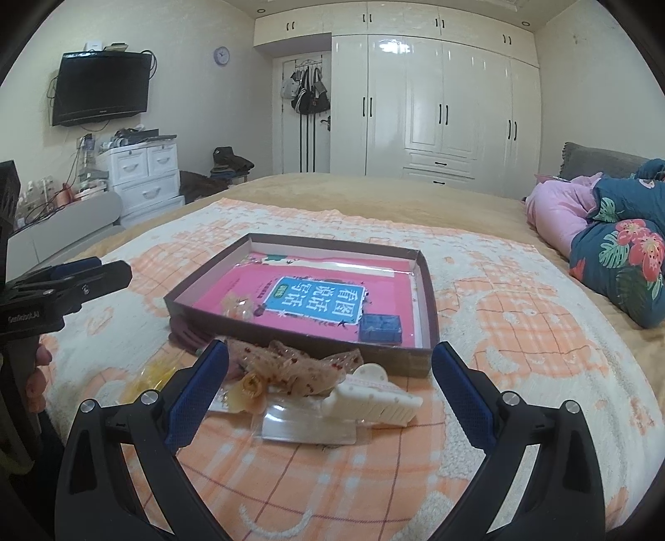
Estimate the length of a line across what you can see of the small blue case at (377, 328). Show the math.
Real size ≈ 4.3 cm
Opposite edges: (359, 327), (401, 330)
Size in pixels = sqrt((401 - 359)^2 + (330 - 327)^2) = 42 px
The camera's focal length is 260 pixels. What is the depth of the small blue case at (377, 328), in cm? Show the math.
Depth = focal length * real size / size in pixels = 260 * 4.3 / 42 = 26.6 cm
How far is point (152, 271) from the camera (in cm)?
38.0
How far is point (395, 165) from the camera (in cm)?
243.6
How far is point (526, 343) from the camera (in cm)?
23.8
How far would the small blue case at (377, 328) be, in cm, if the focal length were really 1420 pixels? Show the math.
Depth = focal length * real size / size in pixels = 1420 * 4.3 / 42 = 145.4 cm
